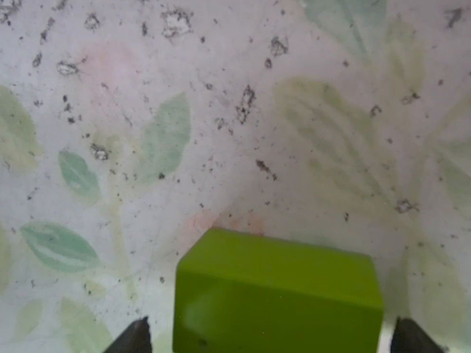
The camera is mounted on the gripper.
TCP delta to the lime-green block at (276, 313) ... 2 millimeters right; 6 millimeters up; 3 millimeters forward.
